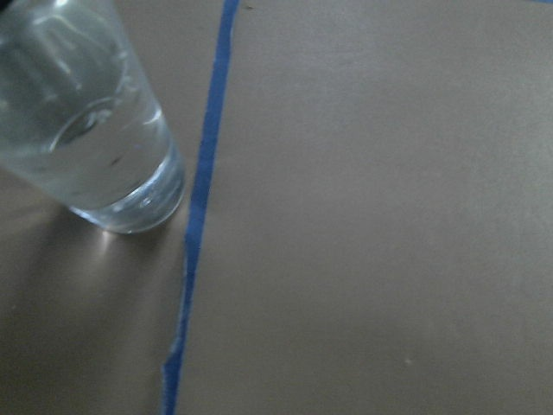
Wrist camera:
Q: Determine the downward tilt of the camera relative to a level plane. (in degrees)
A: 76 deg.
